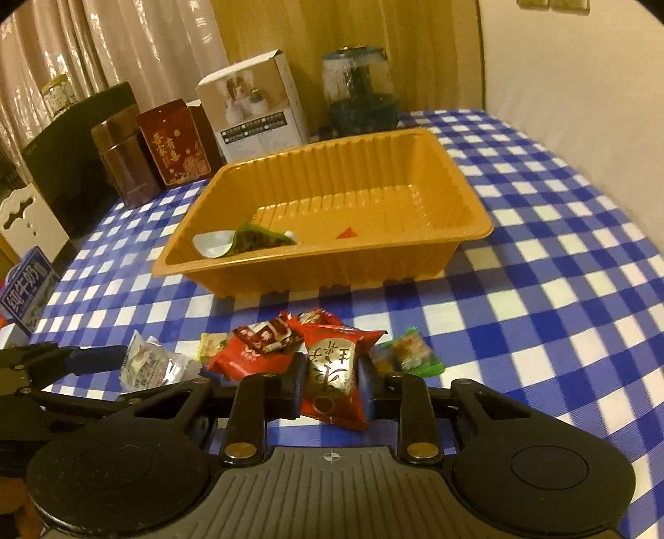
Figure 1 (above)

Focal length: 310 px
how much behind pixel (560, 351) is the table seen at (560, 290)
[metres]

Approximately 0.033m.

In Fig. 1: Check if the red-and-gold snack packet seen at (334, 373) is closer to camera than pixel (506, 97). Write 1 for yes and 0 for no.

1

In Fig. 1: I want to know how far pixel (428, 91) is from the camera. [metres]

It's 0.515m away.

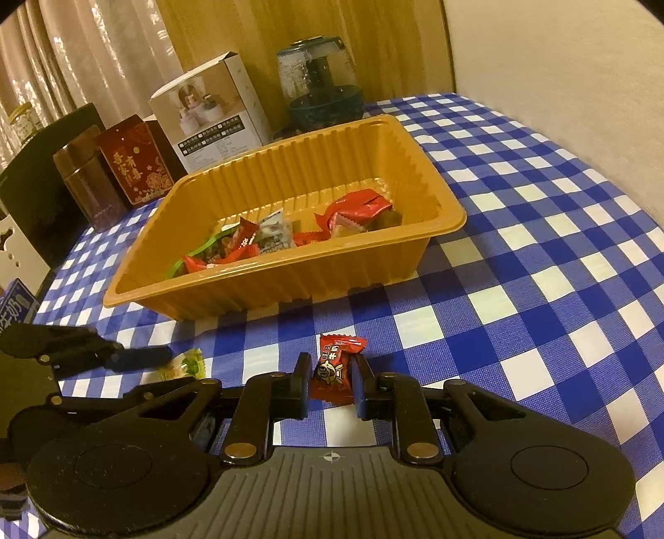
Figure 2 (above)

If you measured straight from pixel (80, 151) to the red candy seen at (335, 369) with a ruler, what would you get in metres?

That's roughly 0.585m.

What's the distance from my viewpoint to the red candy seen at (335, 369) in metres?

Close to 0.134m.

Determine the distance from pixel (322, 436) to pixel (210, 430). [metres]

Roughly 0.103m.

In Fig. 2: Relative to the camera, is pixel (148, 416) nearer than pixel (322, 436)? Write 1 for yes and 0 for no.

1

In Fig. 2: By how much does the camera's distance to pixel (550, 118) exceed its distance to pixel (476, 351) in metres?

It's 0.127m deeper.

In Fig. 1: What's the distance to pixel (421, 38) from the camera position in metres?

Pixel (421, 38) sits about 0.432m away.

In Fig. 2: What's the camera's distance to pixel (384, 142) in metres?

Roughly 0.295m from the viewpoint.

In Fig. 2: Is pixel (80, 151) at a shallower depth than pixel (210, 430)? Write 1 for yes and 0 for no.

0

